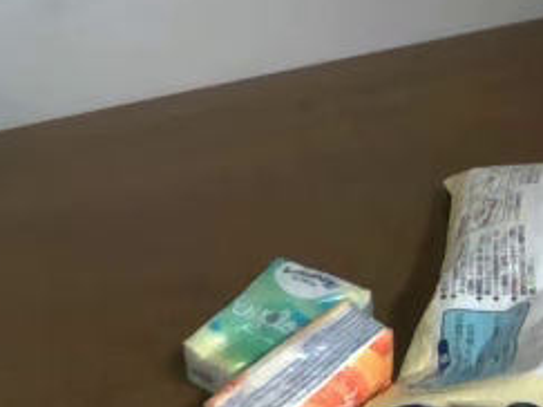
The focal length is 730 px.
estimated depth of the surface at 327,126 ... 0.531 meters
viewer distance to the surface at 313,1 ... 0.597 meters
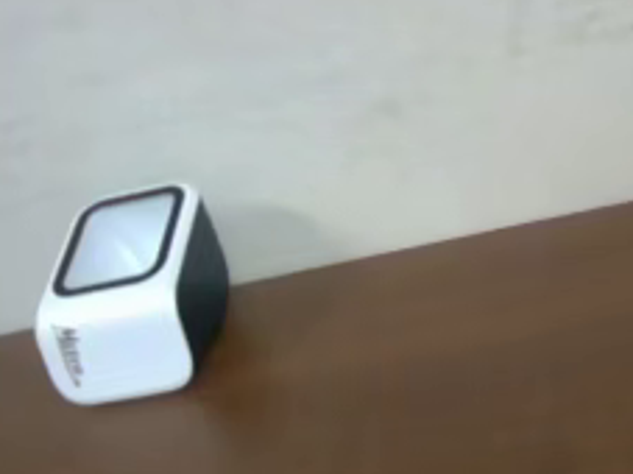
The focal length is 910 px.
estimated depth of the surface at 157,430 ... 0.516 meters
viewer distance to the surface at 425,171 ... 0.614 meters
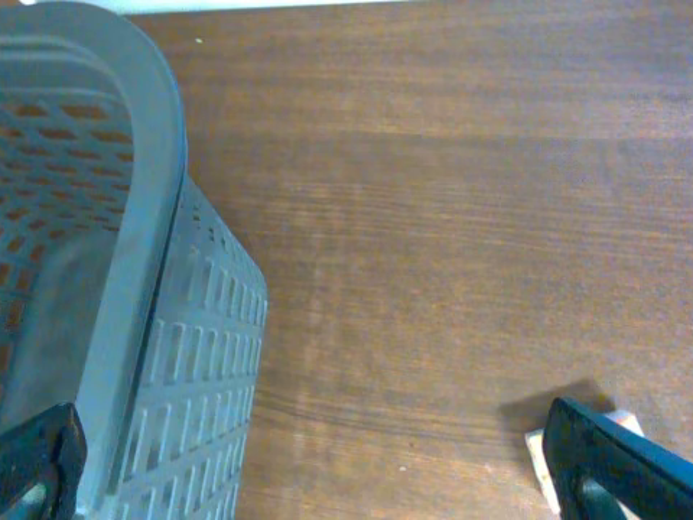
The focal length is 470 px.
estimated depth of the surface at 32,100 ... 0.213 meters
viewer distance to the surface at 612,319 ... 0.385 meters
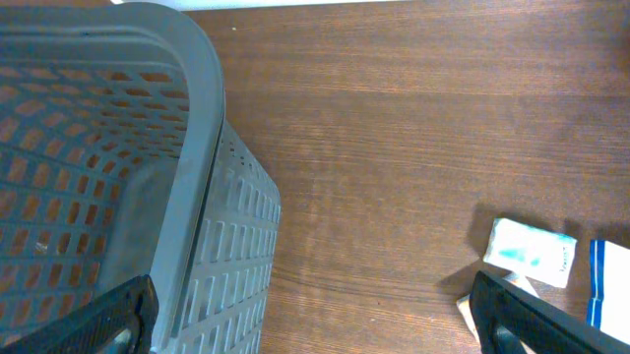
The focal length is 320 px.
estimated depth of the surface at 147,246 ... 0.433 meters
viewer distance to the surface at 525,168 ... 0.383 meters
